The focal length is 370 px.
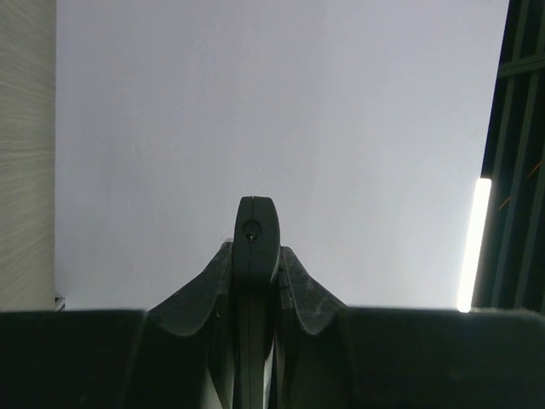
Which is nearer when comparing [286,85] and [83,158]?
[83,158]

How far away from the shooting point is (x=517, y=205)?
2.154m

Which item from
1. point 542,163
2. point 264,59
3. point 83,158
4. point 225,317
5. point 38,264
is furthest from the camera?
point 542,163

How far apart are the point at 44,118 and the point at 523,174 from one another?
2400 millimetres

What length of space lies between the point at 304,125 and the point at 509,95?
2.129m

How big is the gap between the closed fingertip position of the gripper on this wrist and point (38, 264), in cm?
58.1

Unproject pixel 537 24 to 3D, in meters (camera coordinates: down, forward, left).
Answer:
(-1.053, 2.184, -1.549)

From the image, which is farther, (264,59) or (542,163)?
(542,163)

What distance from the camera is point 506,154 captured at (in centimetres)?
226.3

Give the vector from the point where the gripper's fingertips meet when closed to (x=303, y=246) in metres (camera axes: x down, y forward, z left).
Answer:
(0.074, 0.665, -0.076)

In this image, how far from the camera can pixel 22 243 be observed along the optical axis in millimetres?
520

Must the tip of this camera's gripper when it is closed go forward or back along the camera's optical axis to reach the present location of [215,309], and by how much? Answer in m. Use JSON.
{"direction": "back", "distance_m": 0.069}

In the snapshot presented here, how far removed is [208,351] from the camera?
60 mm

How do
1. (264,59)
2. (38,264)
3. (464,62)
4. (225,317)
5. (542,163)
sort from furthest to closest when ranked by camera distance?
(542,163) > (464,62) > (264,59) > (38,264) > (225,317)

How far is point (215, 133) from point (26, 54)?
0.329 meters

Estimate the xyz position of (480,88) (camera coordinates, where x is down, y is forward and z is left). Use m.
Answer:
(-0.268, 0.858, -0.479)

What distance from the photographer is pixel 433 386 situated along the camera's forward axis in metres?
0.031

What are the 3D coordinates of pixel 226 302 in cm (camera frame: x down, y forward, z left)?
(2.4, 8.9, 1.1)

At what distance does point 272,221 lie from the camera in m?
0.112

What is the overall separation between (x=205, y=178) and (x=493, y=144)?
2.238 metres

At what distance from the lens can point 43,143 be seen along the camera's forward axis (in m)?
0.583

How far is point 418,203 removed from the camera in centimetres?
86.9

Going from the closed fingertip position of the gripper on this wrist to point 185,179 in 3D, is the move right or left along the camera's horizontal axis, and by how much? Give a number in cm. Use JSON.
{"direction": "left", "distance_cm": 16.6}

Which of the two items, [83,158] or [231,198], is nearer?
[83,158]

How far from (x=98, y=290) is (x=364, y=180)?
60.3 centimetres

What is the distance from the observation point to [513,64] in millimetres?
2295

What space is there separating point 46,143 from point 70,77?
13.3 cm
